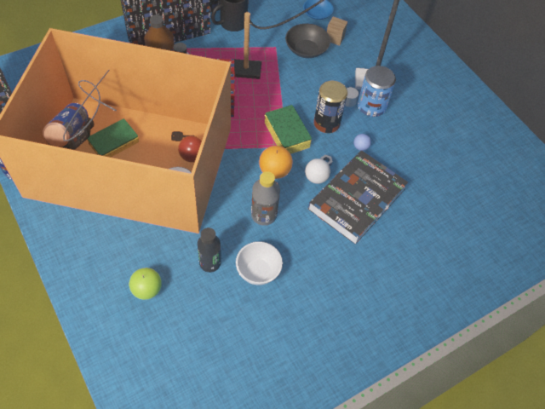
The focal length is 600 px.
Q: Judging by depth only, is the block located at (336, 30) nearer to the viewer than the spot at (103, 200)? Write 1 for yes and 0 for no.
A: 0
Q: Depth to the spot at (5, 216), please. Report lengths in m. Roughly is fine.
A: About 2.1 metres from the camera.
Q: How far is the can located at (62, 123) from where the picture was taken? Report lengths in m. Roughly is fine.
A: The can located at (62, 123) sits about 1.2 metres away.
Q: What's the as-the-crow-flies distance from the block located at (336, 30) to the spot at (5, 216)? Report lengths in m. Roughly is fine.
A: Estimated: 1.3 metres.
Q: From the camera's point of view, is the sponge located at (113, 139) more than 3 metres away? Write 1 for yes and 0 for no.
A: 0
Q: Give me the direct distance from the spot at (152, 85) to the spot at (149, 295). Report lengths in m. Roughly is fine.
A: Approximately 0.5 metres.
